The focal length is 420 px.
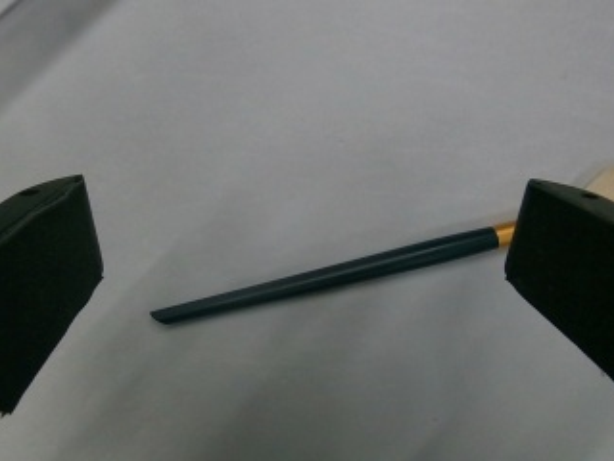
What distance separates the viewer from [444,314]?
0.447 ft

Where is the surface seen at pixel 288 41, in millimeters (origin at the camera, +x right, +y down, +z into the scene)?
(-7, -66, 144)

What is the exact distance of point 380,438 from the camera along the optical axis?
13.0 cm

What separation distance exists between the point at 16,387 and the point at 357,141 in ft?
0.377

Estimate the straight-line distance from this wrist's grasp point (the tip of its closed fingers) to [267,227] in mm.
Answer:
30

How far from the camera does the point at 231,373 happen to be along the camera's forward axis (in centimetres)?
12.9

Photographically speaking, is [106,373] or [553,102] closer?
[106,373]

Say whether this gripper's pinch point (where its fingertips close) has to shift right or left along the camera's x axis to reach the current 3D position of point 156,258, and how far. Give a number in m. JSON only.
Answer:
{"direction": "left", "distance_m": 0.046}

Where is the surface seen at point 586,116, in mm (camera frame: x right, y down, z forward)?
(96, -39, 149)

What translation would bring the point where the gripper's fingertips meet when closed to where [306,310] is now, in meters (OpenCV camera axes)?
(0.002, 0.030, 0.025)

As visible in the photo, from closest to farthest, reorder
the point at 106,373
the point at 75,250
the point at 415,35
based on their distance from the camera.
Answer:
the point at 75,250, the point at 106,373, the point at 415,35

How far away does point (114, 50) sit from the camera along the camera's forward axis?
0.139m

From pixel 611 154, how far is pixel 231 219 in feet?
0.428

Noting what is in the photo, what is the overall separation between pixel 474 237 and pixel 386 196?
0.101 feet

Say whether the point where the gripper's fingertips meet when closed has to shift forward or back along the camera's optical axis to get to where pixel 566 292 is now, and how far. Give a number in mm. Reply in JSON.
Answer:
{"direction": "back", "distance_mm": 28}

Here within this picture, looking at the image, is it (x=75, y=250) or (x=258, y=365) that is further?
(x=258, y=365)

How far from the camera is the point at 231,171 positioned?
13.7cm

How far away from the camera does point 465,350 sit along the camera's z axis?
135 mm

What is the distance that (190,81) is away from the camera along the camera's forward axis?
0.459 ft

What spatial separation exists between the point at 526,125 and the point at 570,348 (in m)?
0.075

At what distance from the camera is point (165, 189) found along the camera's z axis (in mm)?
135

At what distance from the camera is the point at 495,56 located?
0.149 metres

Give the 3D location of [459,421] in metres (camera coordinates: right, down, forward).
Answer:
(0.047, 0.060, 0.132)

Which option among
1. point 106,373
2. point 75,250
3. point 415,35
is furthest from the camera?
point 415,35

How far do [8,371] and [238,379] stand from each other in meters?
0.077

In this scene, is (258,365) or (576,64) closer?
(258,365)

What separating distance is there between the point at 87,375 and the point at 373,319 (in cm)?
9.2
